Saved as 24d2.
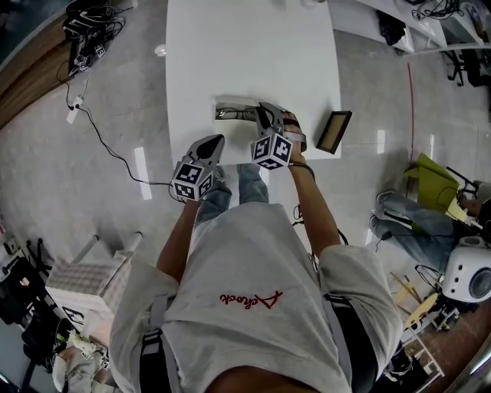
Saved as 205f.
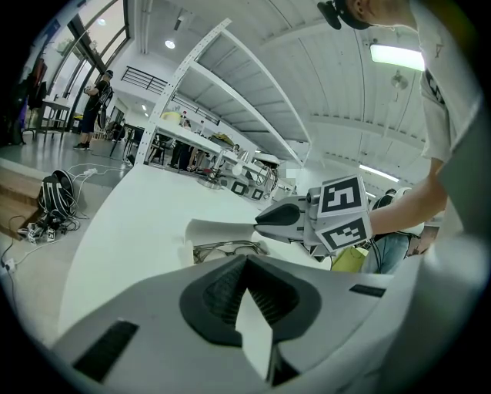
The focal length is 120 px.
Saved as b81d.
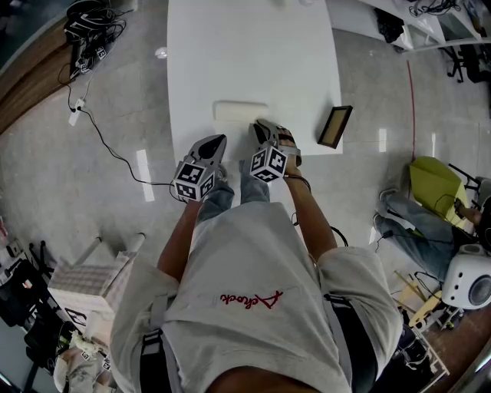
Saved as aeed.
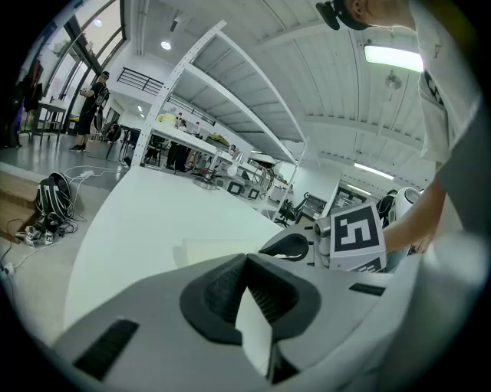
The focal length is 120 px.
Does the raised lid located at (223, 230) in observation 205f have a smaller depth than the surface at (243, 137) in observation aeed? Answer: yes
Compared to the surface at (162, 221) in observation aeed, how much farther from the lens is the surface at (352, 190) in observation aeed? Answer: about 159.6 inches
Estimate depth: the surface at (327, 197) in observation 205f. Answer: about 5.5 inches
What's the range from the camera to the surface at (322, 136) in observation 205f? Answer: about 113.8 inches
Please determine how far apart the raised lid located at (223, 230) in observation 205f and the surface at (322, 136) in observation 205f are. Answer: about 159.0 inches
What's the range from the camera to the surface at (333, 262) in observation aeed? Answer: about 3.9 inches
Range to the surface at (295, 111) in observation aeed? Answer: about 84.8 inches
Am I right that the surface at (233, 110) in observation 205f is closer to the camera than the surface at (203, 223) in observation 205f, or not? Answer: no
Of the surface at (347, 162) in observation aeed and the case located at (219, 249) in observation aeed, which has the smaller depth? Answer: the case located at (219, 249) in observation aeed
